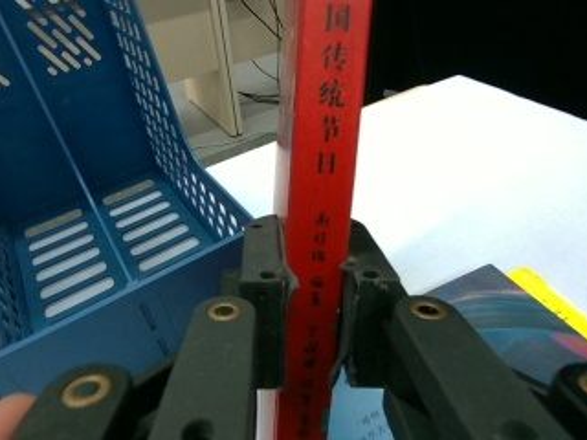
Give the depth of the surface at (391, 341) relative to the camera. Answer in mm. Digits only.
73
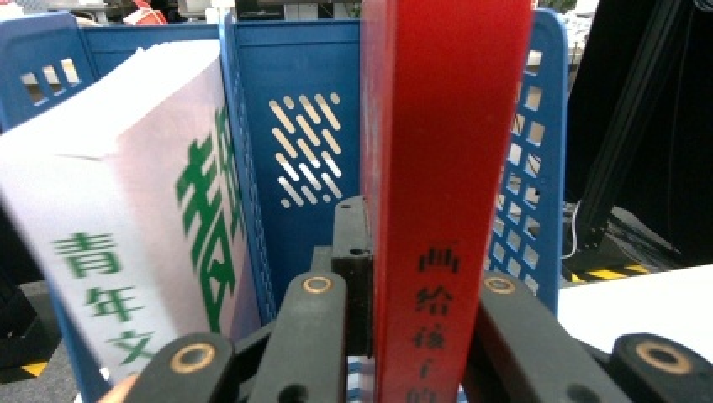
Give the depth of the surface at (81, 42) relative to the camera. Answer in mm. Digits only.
199
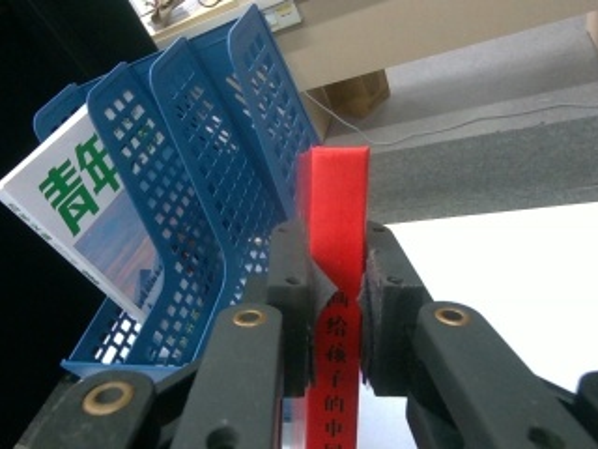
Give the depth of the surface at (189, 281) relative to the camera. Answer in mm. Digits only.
467
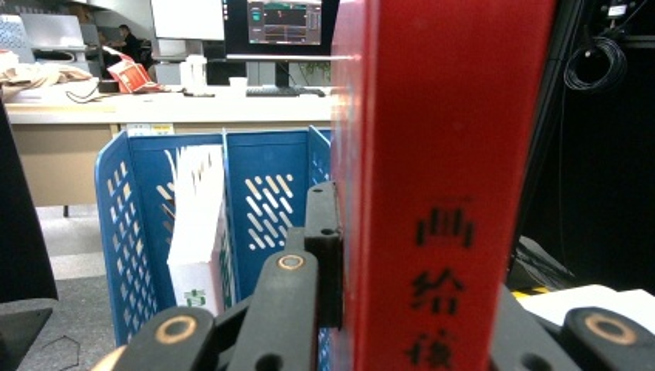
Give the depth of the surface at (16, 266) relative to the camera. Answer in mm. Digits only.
1055
